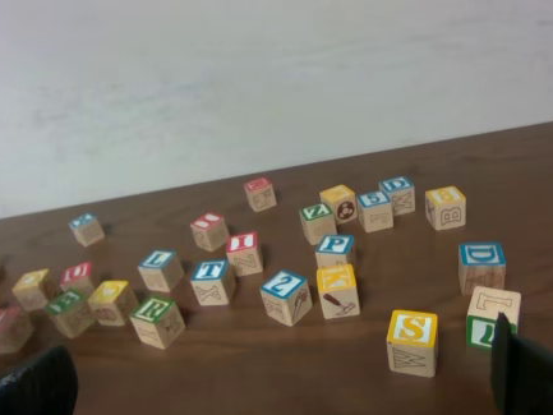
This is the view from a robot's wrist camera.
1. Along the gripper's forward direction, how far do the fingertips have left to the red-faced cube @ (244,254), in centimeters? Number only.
28.4
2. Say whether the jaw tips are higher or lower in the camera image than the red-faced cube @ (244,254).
lower
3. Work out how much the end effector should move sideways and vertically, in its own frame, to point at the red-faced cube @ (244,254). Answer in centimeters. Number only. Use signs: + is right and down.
(-3.5, +11.9)
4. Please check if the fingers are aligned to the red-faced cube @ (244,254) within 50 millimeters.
no
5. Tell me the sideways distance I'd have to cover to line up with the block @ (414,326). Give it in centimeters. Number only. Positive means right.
+9.0
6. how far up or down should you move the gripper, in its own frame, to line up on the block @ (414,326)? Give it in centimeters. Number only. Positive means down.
+10.4
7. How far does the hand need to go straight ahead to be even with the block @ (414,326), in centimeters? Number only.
15.4
